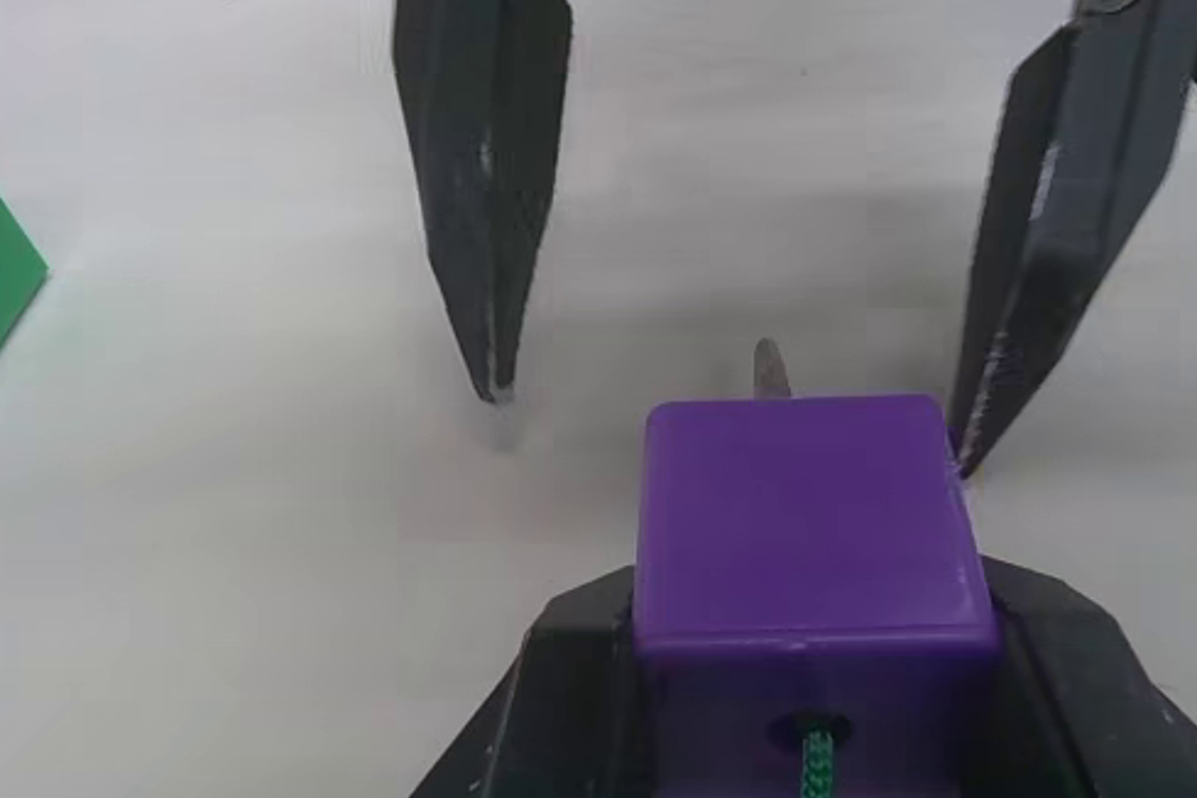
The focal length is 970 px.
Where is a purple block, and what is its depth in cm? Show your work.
Pixel: (813, 578)
Edges: (632, 608), (989, 599)
Apparent span = sqrt((989 - 632)**2 + (608 - 599)**2) = 357 px
Physical span ~ 2.8 cm
Depth = focal length * physical span / apparent span = 970 * 2.8 / 357 = 7.6 cm
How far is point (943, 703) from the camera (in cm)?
7.9
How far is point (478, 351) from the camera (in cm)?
11.2
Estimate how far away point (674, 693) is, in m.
0.08
